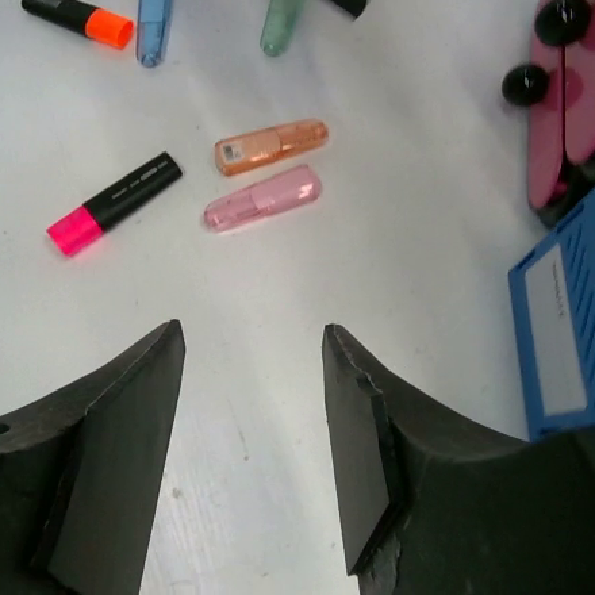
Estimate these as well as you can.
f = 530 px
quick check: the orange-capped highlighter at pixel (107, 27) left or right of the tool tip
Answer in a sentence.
To reach the orange-capped highlighter at pixel (107, 27), the hand has to go left.
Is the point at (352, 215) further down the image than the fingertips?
No.
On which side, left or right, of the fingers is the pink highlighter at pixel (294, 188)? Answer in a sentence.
From the hand's current position, the pink highlighter at pixel (294, 188) is to the right.
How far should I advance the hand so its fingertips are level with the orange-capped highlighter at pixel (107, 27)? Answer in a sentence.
The fingertips would come level with the orange-capped highlighter at pixel (107, 27) after a forward move of 35.2 cm.
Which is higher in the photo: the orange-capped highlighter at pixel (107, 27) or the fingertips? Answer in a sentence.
In the photo, the orange-capped highlighter at pixel (107, 27) appears higher than the fingertips.
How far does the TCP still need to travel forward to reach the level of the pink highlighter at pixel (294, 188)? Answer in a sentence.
To be level with the pink highlighter at pixel (294, 188), the gripper must still advance 20.8 cm.
